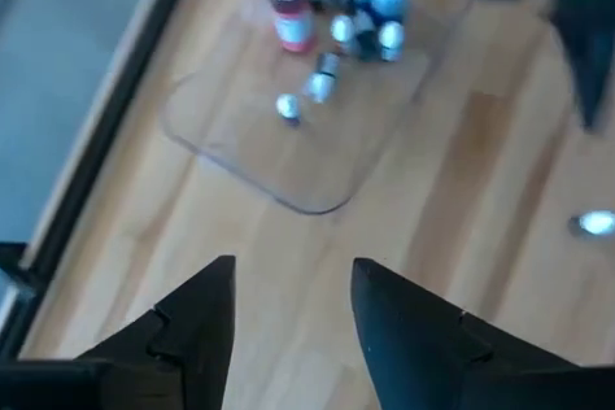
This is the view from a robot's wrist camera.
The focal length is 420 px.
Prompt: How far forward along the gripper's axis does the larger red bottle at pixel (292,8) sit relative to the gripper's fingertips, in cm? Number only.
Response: 29.1

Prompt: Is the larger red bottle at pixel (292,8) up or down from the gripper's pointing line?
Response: up

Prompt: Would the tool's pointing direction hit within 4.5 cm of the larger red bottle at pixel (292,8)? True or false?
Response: False

